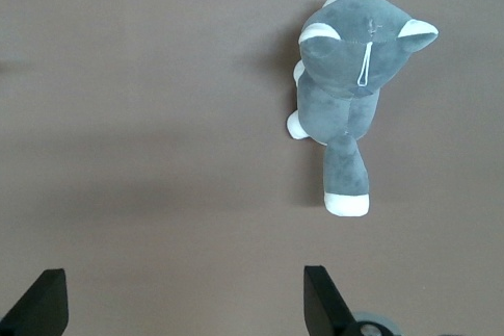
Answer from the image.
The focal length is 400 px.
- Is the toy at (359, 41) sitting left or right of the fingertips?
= right
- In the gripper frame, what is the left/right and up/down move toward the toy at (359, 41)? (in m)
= right 0.161 and up 0.117
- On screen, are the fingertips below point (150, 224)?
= yes
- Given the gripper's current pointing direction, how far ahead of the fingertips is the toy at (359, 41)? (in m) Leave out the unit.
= 0.254
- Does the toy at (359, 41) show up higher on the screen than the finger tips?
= yes
